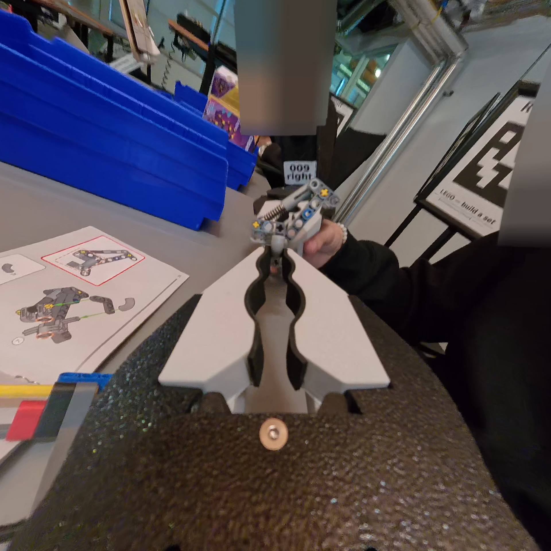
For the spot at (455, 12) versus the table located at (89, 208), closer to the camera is the table located at (89, 208).
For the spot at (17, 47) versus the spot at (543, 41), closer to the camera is the spot at (17, 47).
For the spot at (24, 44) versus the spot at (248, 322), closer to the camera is the spot at (248, 322).
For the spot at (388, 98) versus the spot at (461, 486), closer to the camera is the spot at (461, 486).
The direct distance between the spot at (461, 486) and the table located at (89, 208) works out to 32.6cm.
